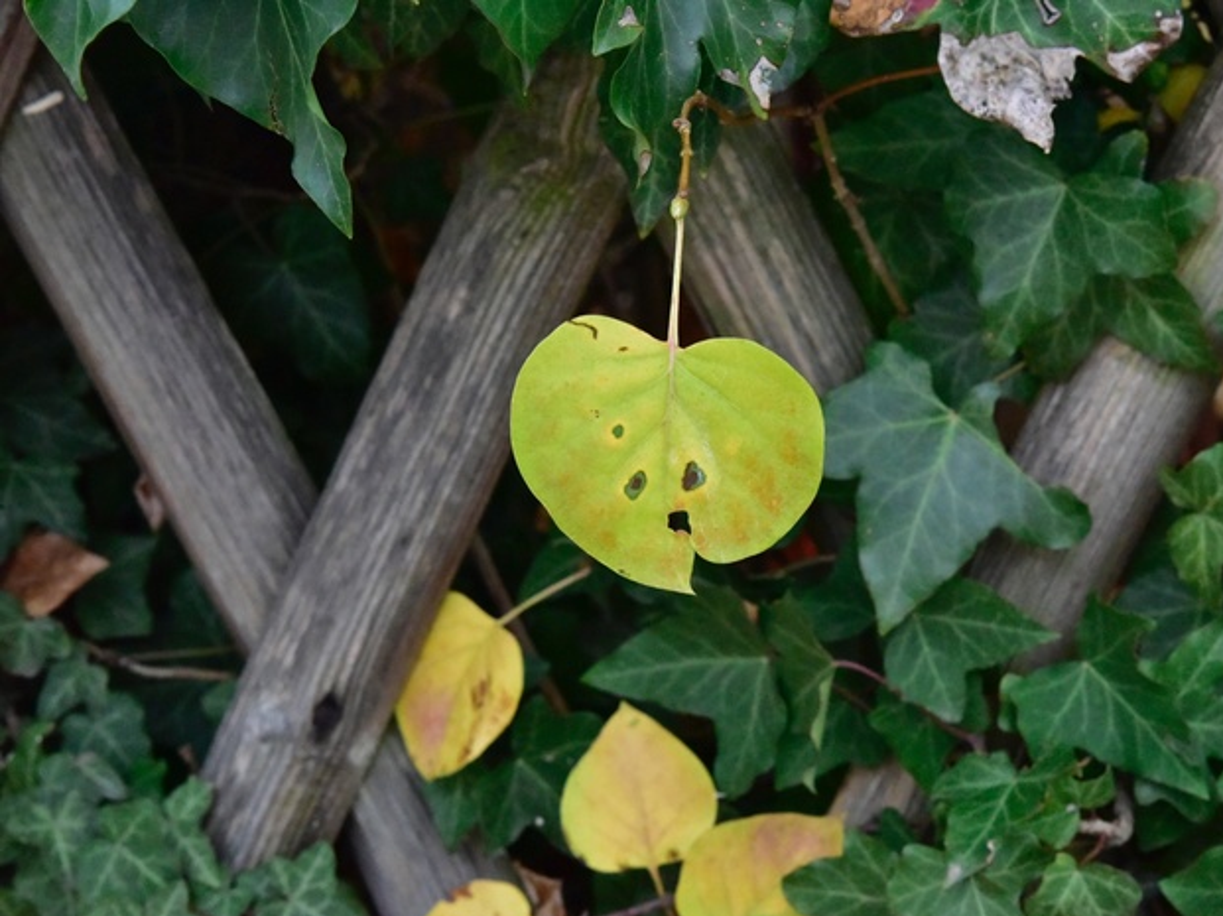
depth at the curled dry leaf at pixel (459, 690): 32.4 inches.
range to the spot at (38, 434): 35.9 inches.
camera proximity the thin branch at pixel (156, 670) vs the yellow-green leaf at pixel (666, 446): The yellow-green leaf.
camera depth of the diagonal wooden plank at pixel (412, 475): 31.7 inches.
